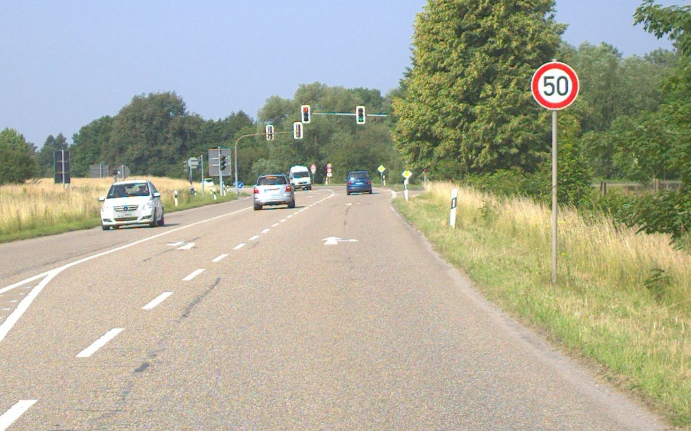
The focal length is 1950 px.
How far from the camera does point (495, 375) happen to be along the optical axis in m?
15.0

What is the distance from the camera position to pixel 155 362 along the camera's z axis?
51.4ft

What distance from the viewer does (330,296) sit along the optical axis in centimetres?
2438

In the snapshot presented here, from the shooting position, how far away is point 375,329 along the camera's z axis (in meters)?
19.0

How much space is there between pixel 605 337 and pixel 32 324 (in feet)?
20.5

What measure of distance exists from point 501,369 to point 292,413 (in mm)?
3269

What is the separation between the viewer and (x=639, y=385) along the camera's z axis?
13.8m

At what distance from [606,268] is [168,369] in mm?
15578

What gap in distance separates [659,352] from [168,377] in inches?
152

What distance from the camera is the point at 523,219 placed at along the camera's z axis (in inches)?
1840

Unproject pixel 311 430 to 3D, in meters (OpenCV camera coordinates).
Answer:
(-0.20, 1.27, 11.63)

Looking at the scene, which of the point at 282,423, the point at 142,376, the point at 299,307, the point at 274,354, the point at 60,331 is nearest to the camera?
the point at 282,423

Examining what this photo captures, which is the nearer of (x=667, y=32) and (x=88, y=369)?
(x=88, y=369)

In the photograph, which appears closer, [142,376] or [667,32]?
[142,376]

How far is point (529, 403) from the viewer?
43.0 ft

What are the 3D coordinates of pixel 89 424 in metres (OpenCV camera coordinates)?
(-1.55, 1.27, 11.86)

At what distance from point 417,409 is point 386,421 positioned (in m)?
0.75

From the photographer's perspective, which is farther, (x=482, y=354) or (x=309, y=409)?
(x=482, y=354)

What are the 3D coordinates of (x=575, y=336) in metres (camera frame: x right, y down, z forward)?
(2.05, 1.08, 17.49)

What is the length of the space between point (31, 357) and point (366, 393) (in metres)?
3.84

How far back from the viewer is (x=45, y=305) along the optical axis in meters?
22.7

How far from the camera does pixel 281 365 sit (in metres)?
15.5

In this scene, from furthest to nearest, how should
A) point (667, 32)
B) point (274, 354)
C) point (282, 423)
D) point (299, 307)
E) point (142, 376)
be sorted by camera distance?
point (667, 32) > point (299, 307) > point (274, 354) > point (142, 376) > point (282, 423)
